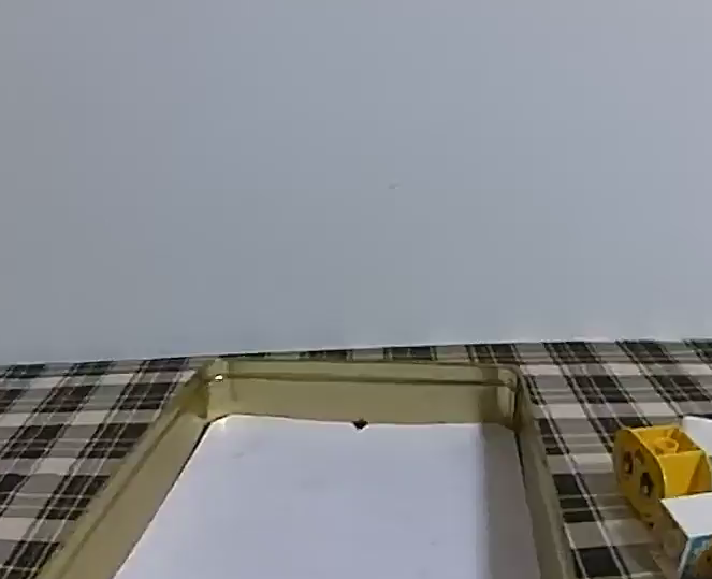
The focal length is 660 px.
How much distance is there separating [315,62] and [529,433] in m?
0.323

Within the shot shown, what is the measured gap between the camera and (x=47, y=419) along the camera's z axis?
451 millimetres

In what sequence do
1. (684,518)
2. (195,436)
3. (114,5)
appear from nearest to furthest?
(684,518), (195,436), (114,5)

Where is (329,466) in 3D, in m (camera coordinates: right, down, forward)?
(-0.016, 0.102, 0.371)

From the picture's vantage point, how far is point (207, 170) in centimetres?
51.9

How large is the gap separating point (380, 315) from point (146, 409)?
0.210m

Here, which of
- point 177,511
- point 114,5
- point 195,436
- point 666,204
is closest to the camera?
point 177,511

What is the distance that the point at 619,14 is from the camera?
1.582 ft

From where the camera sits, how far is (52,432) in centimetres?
43.0

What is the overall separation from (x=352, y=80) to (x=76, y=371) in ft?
1.114

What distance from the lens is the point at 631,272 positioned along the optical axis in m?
0.551

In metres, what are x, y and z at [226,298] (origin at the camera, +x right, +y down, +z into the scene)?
(-0.109, 0.006, 0.551)

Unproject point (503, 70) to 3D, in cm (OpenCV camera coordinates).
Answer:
(11.6, -17.8, 49.9)

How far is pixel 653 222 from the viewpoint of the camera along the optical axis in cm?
53.8

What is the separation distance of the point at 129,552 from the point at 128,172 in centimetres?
33.0

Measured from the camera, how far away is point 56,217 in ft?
1.721

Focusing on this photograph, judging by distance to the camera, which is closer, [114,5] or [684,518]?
[684,518]

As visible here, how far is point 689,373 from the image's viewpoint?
0.497m

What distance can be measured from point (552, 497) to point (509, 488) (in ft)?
0.234

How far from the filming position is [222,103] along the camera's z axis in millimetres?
503

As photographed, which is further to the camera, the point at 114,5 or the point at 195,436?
the point at 114,5

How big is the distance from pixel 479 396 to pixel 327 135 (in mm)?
241

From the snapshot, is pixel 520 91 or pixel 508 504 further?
pixel 520 91
